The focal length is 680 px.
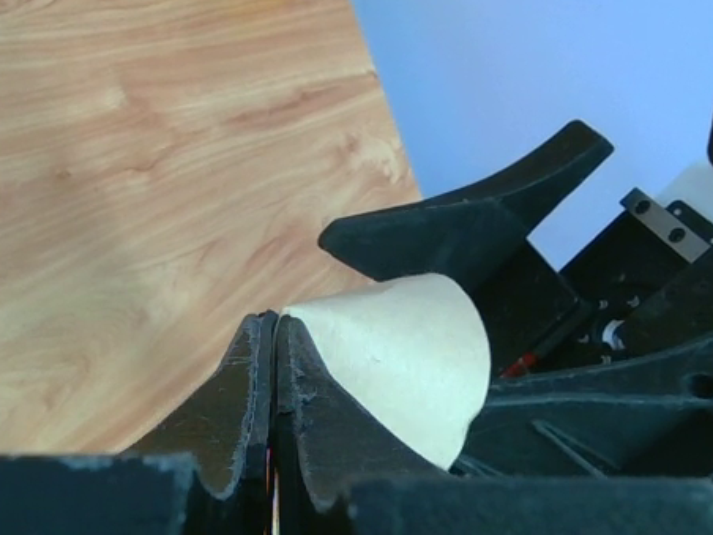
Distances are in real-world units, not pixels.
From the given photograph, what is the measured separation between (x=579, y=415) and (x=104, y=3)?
357 mm

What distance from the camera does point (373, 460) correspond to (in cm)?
7.6

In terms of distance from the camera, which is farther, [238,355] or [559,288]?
[559,288]

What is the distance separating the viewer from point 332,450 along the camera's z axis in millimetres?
79

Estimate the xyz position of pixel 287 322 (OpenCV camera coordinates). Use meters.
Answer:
(-0.014, 0.011, 0.136)

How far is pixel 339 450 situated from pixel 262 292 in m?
0.40

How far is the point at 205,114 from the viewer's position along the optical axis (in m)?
0.46

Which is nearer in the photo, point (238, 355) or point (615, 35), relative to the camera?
point (238, 355)

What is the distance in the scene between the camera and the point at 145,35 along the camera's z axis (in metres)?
0.42

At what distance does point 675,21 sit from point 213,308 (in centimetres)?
48.5

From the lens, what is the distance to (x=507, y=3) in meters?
0.68

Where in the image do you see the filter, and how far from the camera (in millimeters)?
(403, 355), 179 millimeters

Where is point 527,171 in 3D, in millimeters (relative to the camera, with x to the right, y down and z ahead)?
(68, -39, 283)

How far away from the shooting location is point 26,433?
1.010 feet

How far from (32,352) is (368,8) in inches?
21.63

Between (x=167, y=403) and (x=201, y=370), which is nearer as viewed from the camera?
(x=167, y=403)

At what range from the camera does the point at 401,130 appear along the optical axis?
0.77m

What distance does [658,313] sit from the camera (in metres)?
0.24
